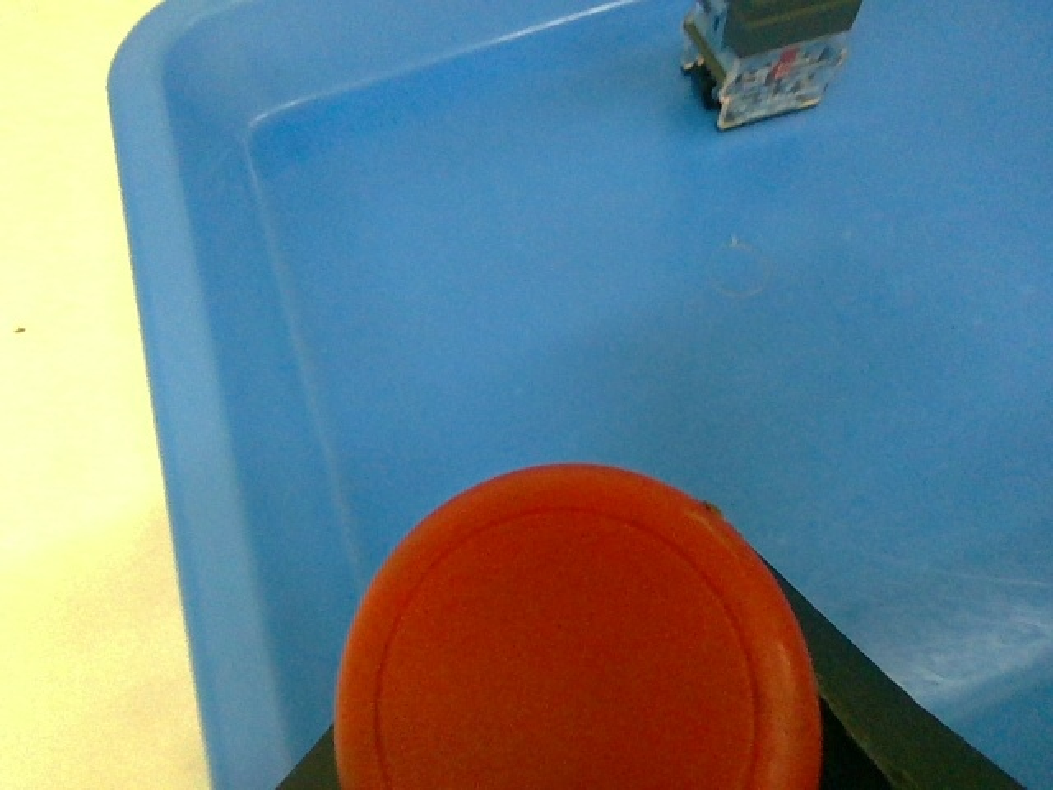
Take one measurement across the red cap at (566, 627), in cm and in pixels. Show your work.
Actual size ≈ 4.3 cm
Endpoints: (352, 627), (798, 627)
Size in pixels = 798 - 352 = 446 px
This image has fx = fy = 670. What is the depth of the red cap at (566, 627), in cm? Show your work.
Depth = focal length * actual size / size in pixels = 670 * 4.3 / 446 = 6.5 cm
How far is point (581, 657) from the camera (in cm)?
6.1
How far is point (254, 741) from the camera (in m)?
0.104
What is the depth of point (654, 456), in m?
0.150
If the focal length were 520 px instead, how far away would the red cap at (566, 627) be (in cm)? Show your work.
Depth = focal length * actual size / size in pixels = 520 * 4.3 / 446 = 5.0 cm
